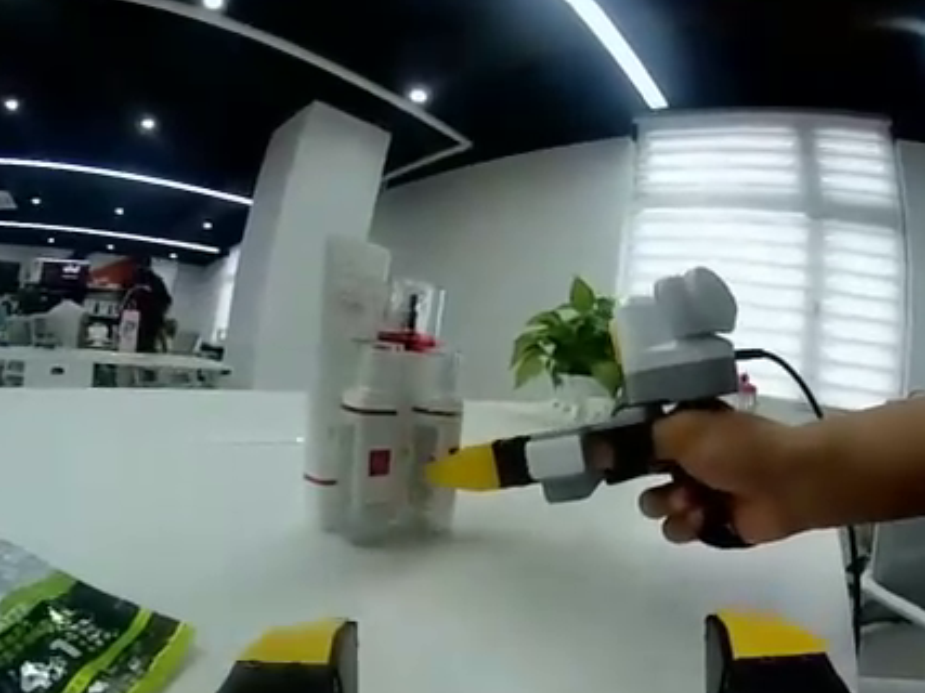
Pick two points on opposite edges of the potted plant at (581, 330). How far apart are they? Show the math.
True size ≈ 28.4 cm
Edge pixels: (555, 391), (597, 296)
Size in pixels = √((597 - 555)² + (391 - 296)²) = 104 px
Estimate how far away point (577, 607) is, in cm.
21.5
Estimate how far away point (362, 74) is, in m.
2.235
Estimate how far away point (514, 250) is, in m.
2.971
